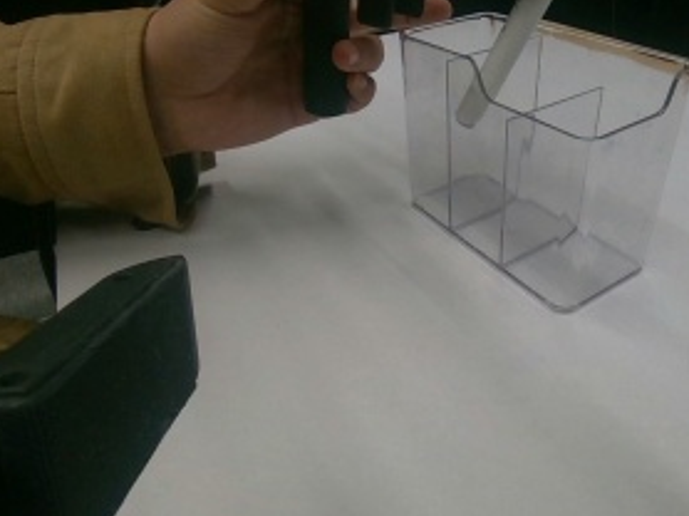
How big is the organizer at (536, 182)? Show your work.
Real span ≈ 13.1 cm
Opposite edges: (406, 129), (661, 194)
Apparent span = √((661 - 406)² + (194 - 129)²) = 263 px
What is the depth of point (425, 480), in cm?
18.5
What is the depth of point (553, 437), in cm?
19.4
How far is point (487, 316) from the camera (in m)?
0.25
